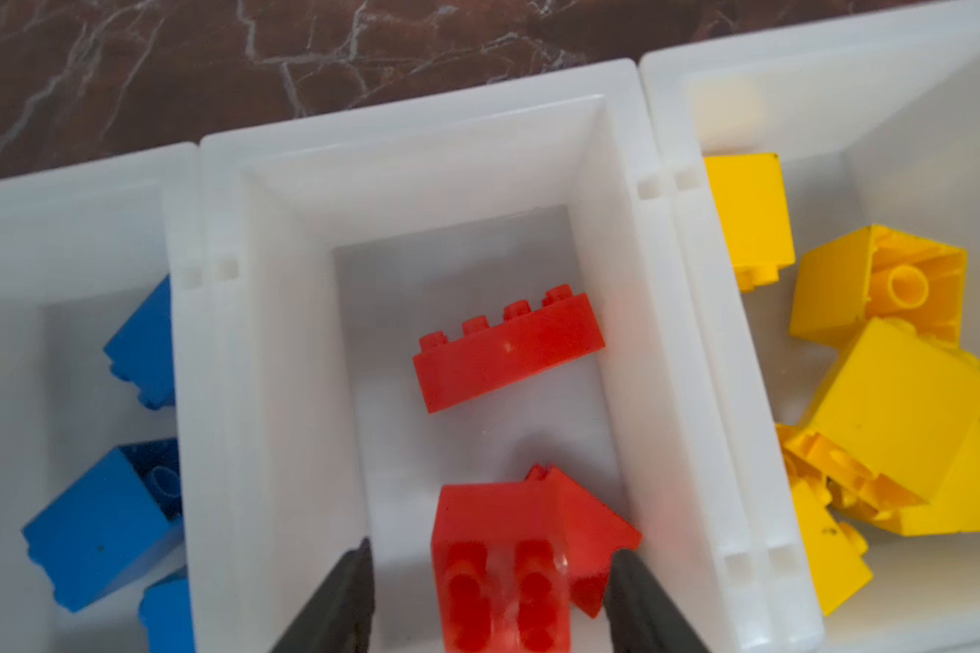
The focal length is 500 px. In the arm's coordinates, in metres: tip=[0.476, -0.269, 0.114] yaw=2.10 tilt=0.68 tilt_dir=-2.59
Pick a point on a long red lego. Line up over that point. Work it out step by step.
Long red lego: pixel (510, 355)
Where the gripper would land: (488, 550)
Gap right in the picture ≈ 0.007 m
Gap up in the picture ≈ 0.047 m
Picture right, in the arm's axes = (cos(yaw), sin(yaw)) = (cos(2.10), sin(2.10)) = (-0.505, 0.863)
Picture up, in the arm's axes = (-sin(yaw), cos(yaw)) = (-0.863, -0.505)
Move = gap right × picture right + gap up × picture up = 0.007 × (-0.505, 0.863) + 0.047 × (-0.863, -0.505) = (-0.044, -0.018) m
New position = tip + move = (0.476, -0.269) + (-0.044, -0.018) = (0.432, -0.287) m
Length of the move = √((-0.044)² + (-0.018)²) = 0.048 m
Already lined up (within 0.02 m)? 0.048 ≥ 0.02, so no
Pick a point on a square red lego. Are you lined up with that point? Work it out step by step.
Square red lego: pixel (503, 591)
Where the gripper would land: (488, 550)
Gap right in the picture ≈ 0.004 m
Gap up in the picture ≈ -0.008 m
Picture right, in the arm's axes = (cos(yaw), sin(yaw)) = (cos(2.10), sin(2.10)) = (-0.505, 0.863)
Picture up, in the arm's axes = (-sin(yaw), cos(yaw)) = (-0.863, -0.505)
Move = gap right × picture right + gap up × picture up = 0.004 × (-0.505, 0.863) + (-0.008) × (-0.863, -0.505) = (0.005, 0.007) m
New position = tip + move = (0.476, -0.269) + (0.005, 0.007) = (0.481, -0.262) m
Length of the move = √(0.005² + 0.007²) = 0.009 m
Lined up (within 0.02 m)? 0.009 < 0.02, so yes
